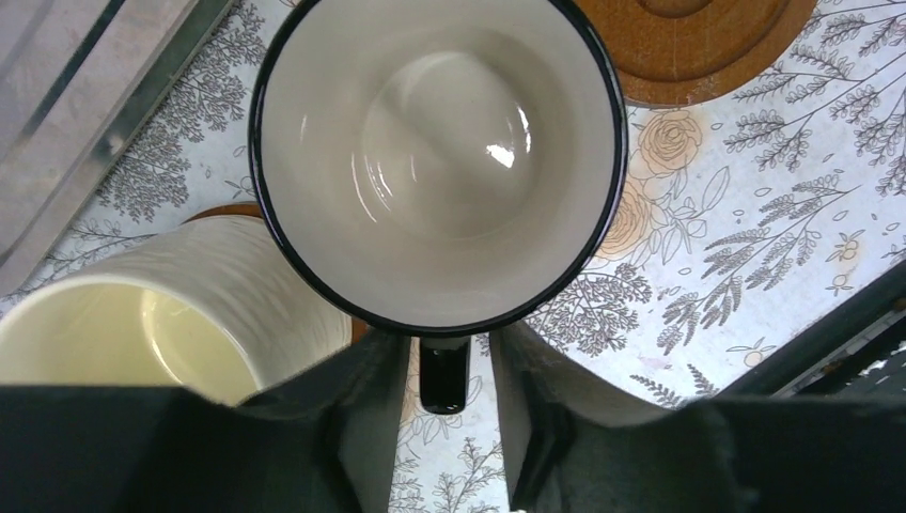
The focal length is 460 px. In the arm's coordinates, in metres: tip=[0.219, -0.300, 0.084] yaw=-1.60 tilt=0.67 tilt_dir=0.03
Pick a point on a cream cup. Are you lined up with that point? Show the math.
Cream cup: pixel (138, 321)
Where the gripper would land, going straight down: (448, 319)
Gap right in the picture ≈ -0.142 m
Gap up in the picture ≈ -0.020 m
Picture right, in the arm's axes = (cos(yaw), sin(yaw)) = (cos(-1.60), sin(-1.60)) = (-0.029, -1.000)
Picture up, in the arm's axes = (-sin(yaw), cos(yaw)) = (1.000, -0.029)
Move = gap right × picture right + gap up × picture up = -0.142 × (-0.029, -1.000) + (-0.020) × (1.000, -0.029) = (-0.016, 0.143) m
New position = tip + move = (0.219, -0.300) + (-0.016, 0.143) = (0.203, -0.157) m
Length of the move = √((-0.016)² + 0.143²) = 0.144 m
Lined up (within 0.02 m)? 0.144 ≥ 0.02, so no
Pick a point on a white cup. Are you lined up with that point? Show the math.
White cup: pixel (438, 150)
Where the gripper would land, going straight down: (448, 319)
Gap right in the picture ≈ -0.003 m
Gap up in the picture ≈ 0.053 m
Picture right, in the arm's axes = (cos(yaw), sin(yaw)) = (cos(-1.60), sin(-1.60)) = (-0.029, -1.000)
Picture up, in the arm's axes = (-sin(yaw), cos(yaw)) = (1.000, -0.029)
Move = gap right × picture right + gap up × picture up = -0.003 × (-0.029, -1.000) + 0.053 × (1.000, -0.029) = (0.053, 0.001) m
New position = tip + move = (0.219, -0.300) + (0.053, 0.001) = (0.272, -0.299) m
Length of the move = √(0.053² + 0.001²) = 0.053 m
Lined up (within 0.02 m)? 0.053 ≥ 0.02, so no
